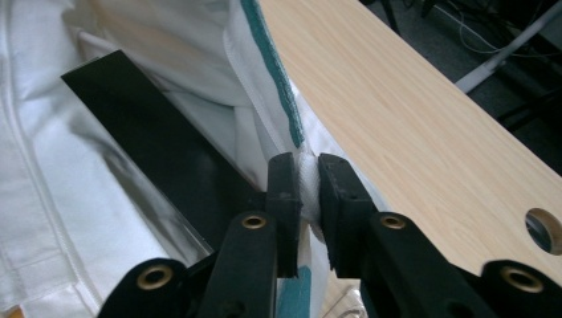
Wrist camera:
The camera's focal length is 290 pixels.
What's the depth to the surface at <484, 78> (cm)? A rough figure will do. 135
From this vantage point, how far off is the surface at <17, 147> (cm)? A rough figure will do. 21
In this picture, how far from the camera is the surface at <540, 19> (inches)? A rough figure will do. 47
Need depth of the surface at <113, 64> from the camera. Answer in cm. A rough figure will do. 22
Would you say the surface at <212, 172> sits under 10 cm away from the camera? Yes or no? no
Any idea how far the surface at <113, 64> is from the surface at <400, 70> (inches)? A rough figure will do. 13
